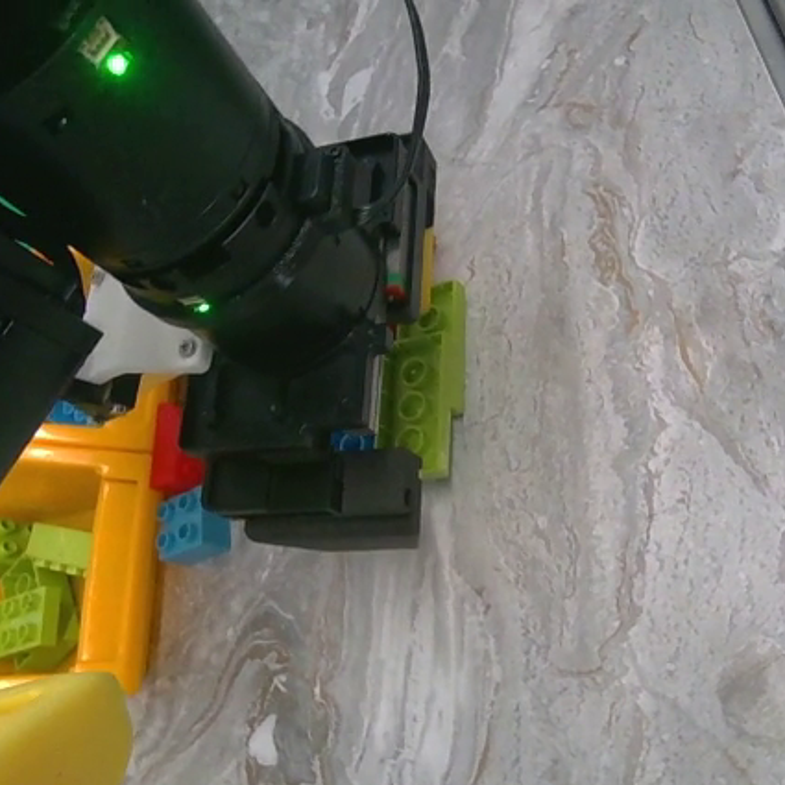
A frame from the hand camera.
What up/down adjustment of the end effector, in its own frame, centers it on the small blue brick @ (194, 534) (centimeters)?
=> 12 centimeters down
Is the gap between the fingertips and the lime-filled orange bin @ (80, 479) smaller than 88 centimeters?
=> Yes
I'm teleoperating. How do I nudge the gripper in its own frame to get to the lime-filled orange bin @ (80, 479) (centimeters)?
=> 21 centimeters to the left, 11 centimeters down and 26 centimeters forward
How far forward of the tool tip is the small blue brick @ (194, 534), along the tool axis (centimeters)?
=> 24 centimeters
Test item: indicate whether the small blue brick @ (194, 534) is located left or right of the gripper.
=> Left
